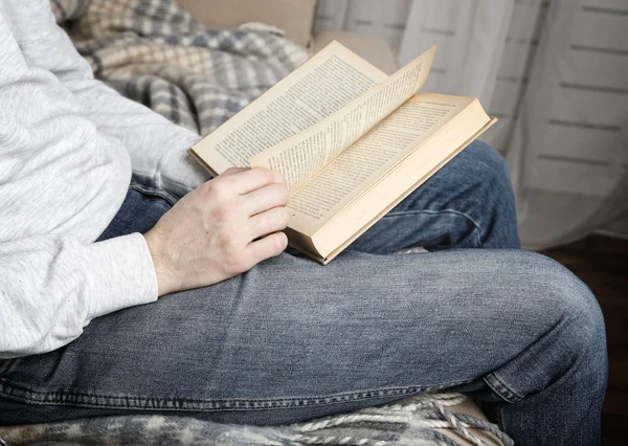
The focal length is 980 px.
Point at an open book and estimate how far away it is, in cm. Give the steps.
Location: (344, 142)
Edges: (210, 172), (495, 119)
Apparent size = sqrt((495 - 210)^2 + (172 - 119)^2) = 290 px
Real size: about 24.0 cm
Distance = focal length * real size / apparent size = 980 * 24.0 / 290 = 81.1 cm
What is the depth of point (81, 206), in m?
0.79
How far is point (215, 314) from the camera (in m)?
0.73
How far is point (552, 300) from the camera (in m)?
0.74
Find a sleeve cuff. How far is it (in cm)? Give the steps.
Location: (119, 275)
Edges: (88, 321), (140, 235)
Apparent size = sqrt((140 - 88)^2 + (321 - 235)^2) = 100 px
Real size: about 7.5 cm
Distance = focal length * real size / apparent size = 980 * 7.5 / 100 = 73.5 cm
